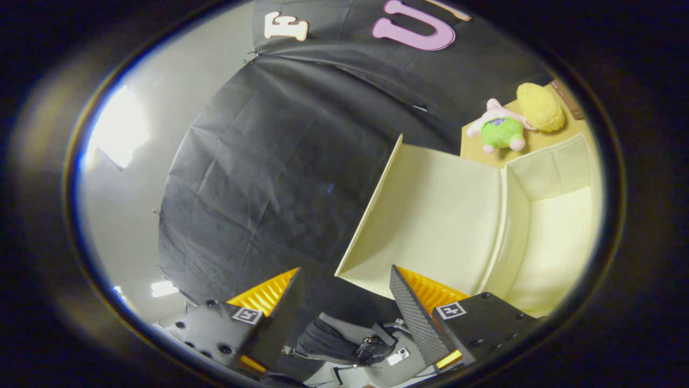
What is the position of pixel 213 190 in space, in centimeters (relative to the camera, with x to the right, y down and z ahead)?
(-53.7, -4.7, 55.6)

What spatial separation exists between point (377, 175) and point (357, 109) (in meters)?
0.35

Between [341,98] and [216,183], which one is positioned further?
[341,98]

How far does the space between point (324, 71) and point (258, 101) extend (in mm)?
341

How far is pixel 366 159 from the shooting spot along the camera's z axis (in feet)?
2.29

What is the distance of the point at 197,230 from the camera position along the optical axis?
53.7 cm

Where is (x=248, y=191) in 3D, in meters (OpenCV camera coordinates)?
(-0.375, -0.042, 0.595)

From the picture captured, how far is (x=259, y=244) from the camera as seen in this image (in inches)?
23.96

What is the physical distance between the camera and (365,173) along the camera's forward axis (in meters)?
0.70

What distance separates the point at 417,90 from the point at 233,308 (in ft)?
2.99

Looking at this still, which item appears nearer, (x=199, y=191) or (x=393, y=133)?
(x=199, y=191)

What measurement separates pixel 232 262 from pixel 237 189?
13.55 inches

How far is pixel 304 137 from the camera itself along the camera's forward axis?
25.05 inches

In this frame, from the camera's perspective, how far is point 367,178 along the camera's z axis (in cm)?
70.2

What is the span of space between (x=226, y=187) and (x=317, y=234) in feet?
1.38

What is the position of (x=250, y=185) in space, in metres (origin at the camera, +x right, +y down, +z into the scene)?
(-0.371, -0.068, 0.595)

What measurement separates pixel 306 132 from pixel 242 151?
0.27 metres

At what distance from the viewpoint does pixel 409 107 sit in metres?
0.70

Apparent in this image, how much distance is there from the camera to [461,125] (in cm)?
66.3

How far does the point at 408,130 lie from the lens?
2.353 ft

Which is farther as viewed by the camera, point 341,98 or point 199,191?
point 341,98
